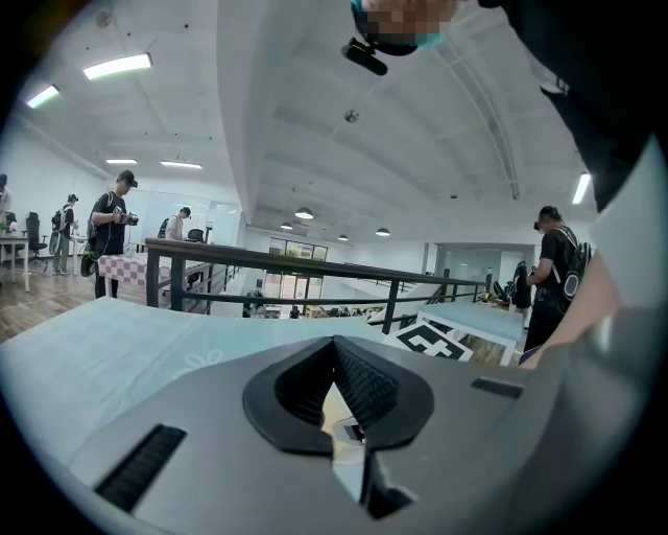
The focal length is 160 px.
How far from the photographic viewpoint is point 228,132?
1.122m

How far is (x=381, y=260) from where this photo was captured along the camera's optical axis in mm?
5848

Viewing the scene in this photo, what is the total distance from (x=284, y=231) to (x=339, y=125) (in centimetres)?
423.1

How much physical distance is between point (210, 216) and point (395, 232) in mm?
5998

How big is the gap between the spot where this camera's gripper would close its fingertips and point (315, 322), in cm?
57.8

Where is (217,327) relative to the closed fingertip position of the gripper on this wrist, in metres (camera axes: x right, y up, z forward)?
(-0.385, -0.160, 0.320)

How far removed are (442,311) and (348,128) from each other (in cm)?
316.8

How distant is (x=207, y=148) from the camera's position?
261.2cm

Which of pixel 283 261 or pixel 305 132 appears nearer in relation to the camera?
pixel 283 261

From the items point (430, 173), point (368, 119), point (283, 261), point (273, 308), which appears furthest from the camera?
point (273, 308)

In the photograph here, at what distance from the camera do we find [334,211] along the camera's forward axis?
19.158 feet

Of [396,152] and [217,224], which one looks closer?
[396,152]

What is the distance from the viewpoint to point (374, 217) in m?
5.936

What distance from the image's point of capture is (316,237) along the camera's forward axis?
6.140 meters

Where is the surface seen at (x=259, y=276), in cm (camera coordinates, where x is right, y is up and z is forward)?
(-280.1, -52.4, 573.0)

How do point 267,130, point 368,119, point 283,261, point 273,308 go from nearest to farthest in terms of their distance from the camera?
point 283,261 → point 368,119 → point 267,130 → point 273,308

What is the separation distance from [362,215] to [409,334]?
6.277 meters

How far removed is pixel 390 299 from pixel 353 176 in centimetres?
370.3

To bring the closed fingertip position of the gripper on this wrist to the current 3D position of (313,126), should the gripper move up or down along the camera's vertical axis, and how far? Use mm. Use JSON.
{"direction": "up", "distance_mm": 2562}

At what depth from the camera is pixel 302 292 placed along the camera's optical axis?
6264 millimetres

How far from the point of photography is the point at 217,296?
25.26 inches

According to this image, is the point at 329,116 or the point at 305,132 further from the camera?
the point at 305,132

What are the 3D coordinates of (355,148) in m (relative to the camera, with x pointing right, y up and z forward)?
(0.487, 2.389, 2.864)

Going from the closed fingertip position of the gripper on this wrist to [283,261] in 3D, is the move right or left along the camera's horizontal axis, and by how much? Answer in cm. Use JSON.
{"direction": "left", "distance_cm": 24.8}

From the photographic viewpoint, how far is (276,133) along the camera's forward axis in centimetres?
249.2

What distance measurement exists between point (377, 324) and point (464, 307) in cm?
97.9

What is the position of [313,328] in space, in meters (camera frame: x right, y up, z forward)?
(-0.072, -0.256, 0.581)
